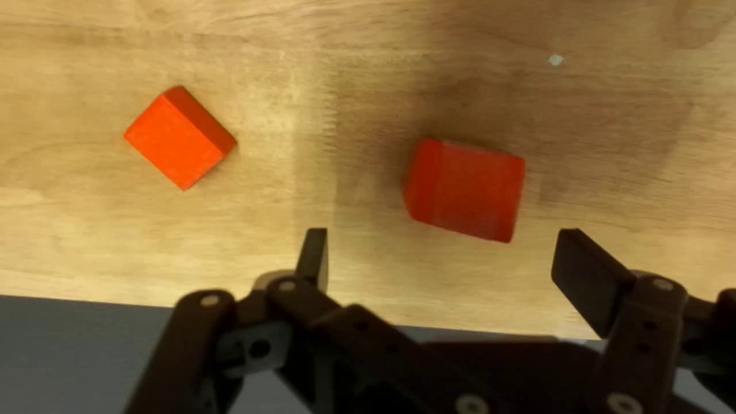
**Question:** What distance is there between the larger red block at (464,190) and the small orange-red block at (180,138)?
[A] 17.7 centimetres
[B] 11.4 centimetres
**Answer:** [B]

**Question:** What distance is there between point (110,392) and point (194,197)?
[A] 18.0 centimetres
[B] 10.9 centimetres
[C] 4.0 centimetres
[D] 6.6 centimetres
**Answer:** [A]

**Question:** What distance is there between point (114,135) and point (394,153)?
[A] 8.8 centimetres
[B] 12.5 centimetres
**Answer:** [B]

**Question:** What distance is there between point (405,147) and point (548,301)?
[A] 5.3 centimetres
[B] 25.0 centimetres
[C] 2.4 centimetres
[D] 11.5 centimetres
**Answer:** [D]

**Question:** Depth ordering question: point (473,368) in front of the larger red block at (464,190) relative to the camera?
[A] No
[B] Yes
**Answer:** [B]

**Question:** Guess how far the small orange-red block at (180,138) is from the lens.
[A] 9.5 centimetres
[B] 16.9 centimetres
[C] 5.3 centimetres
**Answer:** [B]

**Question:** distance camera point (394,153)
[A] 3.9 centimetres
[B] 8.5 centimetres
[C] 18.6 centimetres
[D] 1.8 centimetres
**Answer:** [C]

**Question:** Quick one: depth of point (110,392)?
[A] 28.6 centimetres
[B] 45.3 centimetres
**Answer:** [A]

